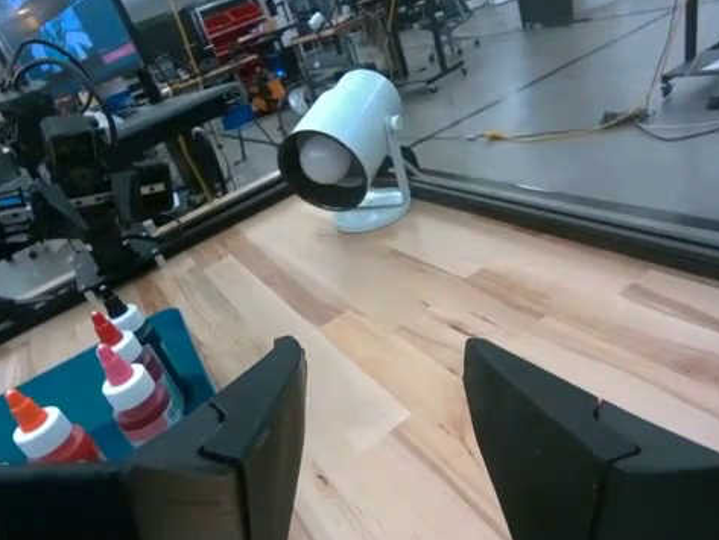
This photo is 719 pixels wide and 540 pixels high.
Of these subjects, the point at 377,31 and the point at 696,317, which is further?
the point at 377,31

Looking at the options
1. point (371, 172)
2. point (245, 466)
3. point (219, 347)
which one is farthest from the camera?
point (371, 172)

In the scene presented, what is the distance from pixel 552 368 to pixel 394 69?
14.006 ft

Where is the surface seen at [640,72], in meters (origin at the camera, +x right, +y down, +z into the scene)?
(1.758, -1.238, 3.138)

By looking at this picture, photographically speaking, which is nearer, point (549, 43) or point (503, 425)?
point (503, 425)

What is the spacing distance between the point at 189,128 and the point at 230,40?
286.0 cm

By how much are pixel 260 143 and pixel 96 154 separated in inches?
135.12

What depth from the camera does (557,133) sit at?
2.984m

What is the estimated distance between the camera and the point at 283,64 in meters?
3.915

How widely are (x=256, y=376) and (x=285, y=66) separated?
13.830 feet

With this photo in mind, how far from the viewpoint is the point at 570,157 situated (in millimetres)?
2728

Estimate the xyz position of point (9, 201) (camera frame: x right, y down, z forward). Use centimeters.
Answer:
(-35.8, -7.0, 48.5)

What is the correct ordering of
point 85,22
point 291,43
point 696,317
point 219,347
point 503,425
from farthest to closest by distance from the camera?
point 291,43, point 85,22, point 219,347, point 696,317, point 503,425

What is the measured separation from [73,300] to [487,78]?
3.971 meters

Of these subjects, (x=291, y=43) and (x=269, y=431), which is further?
(x=291, y=43)

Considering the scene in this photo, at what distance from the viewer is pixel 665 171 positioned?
2333 mm

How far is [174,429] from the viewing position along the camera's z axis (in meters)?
0.066

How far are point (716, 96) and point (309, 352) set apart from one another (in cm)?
332.7

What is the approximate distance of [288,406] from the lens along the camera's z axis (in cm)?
8.3

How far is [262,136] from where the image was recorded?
377.8cm

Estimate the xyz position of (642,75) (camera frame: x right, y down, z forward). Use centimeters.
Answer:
(174.1, -120.1, 309.2)

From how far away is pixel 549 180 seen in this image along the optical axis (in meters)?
2.566

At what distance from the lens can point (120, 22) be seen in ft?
3.456
